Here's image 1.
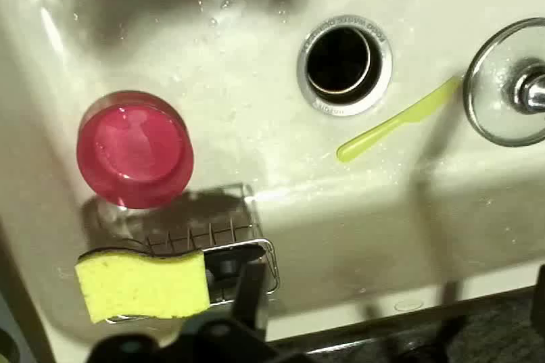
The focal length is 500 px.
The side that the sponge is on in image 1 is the left.
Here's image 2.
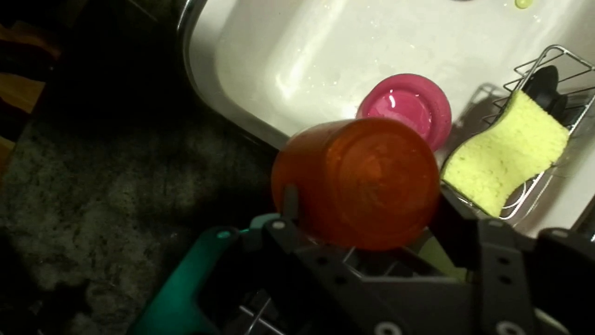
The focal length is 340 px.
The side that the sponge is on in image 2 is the right.
